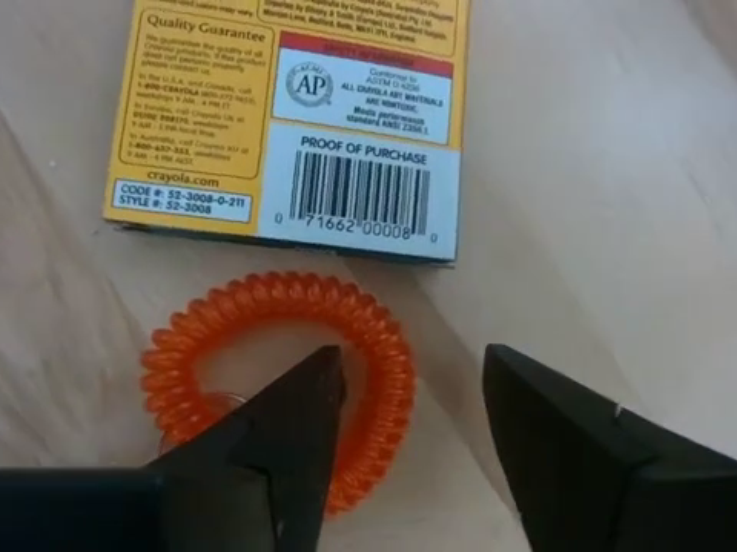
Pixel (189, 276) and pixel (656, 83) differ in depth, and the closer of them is pixel (189, 276).
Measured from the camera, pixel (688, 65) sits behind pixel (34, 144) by 3 centimetres.
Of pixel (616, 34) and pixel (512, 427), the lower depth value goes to pixel (512, 427).
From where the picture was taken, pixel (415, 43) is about 10 centimetres away.
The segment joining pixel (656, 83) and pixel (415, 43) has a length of 7 centimetres.
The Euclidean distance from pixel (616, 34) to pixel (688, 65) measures 2 centimetres.
